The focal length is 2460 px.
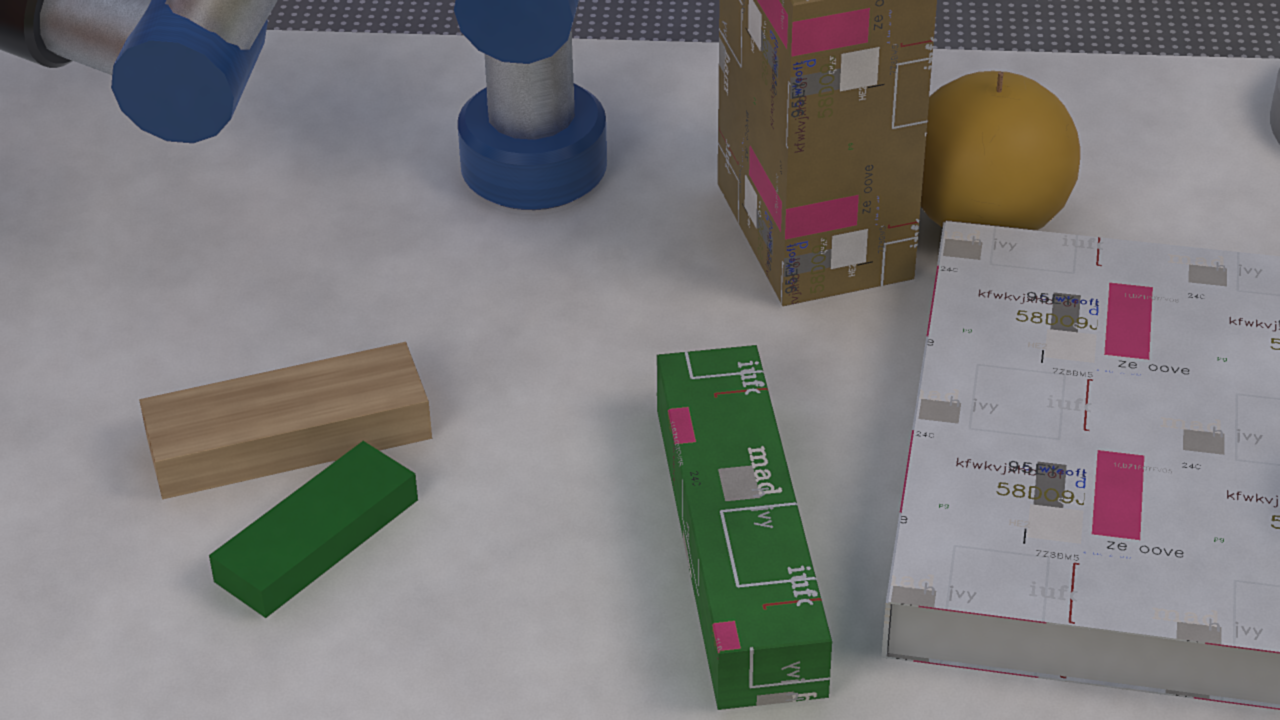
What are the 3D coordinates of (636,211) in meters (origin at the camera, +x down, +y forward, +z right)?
(-0.073, 1.218, -0.002)

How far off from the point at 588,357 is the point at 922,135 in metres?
0.18

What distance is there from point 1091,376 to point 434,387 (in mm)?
295

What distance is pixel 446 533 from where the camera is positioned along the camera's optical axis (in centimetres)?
105.4

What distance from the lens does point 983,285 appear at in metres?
1.12

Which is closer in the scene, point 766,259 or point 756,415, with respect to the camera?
point 756,415

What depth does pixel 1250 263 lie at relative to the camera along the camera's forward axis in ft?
3.71

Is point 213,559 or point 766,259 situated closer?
point 213,559

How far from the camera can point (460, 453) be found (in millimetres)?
1091

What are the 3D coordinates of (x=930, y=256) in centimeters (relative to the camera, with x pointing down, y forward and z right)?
(-5.0, 118.9, 14.0)

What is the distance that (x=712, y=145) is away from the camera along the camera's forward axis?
1.26m

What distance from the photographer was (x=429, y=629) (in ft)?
3.32

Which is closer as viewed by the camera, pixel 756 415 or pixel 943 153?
pixel 756 415

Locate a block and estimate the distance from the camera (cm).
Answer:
(313,528), 103.4 cm

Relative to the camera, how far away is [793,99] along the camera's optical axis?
108.2cm

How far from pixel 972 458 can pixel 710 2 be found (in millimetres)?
2061

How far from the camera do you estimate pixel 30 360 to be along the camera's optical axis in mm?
1141

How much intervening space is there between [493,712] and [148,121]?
32.6 cm
